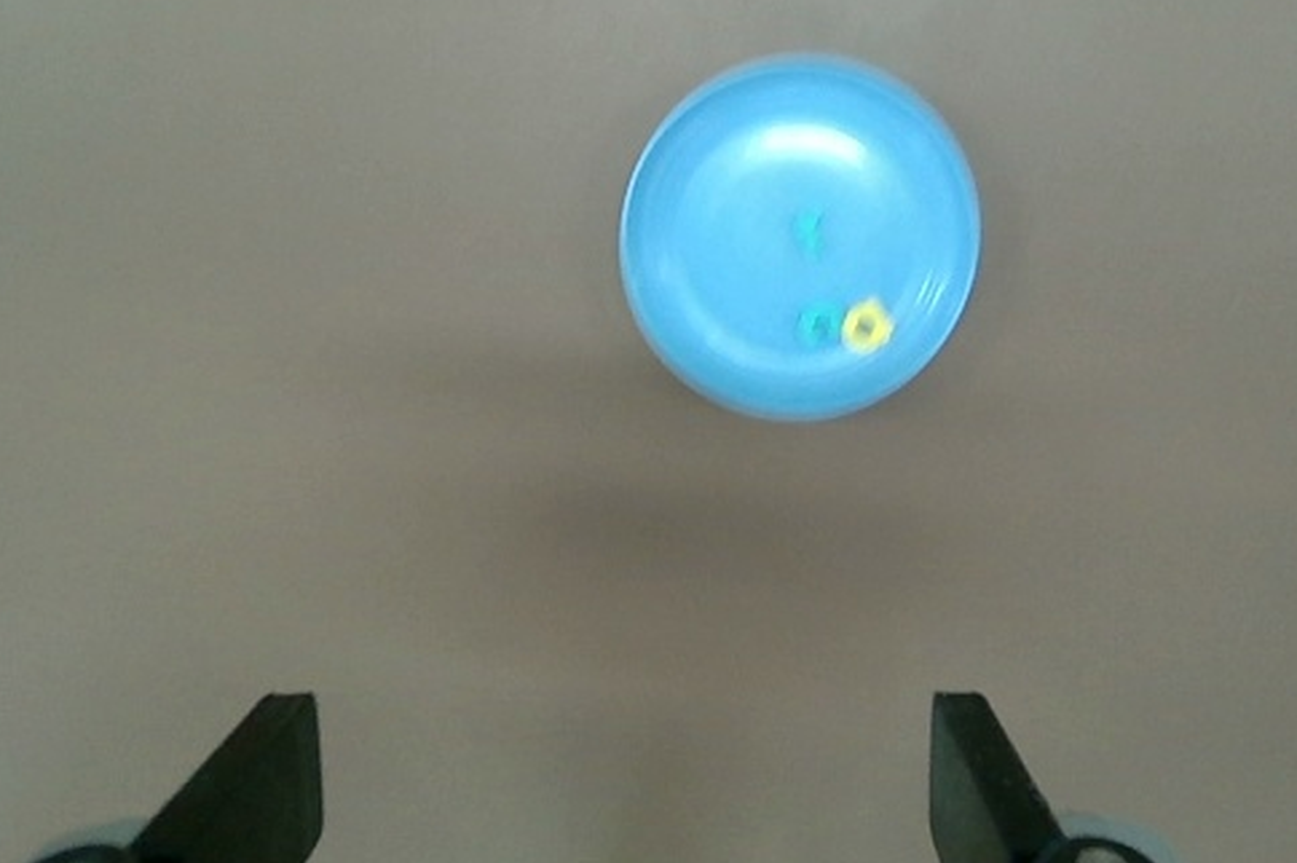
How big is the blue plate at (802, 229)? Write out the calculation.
True size ~ 20.1 cm
Opposite edges: (801, 57), (801, 419)
Size in the image = 419 - 57 = 362 px
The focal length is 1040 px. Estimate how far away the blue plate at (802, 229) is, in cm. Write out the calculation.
Depth = focal length * true size / size in the image = 1040 * 20.1 / 362 = 57.7 cm
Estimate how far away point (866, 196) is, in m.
0.588
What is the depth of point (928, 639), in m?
0.634
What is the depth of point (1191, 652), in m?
0.626
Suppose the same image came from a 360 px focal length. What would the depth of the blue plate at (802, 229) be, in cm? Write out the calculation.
Depth = focal length * true size / size in the image = 360 * 20.1 / 362 = 20.0 cm
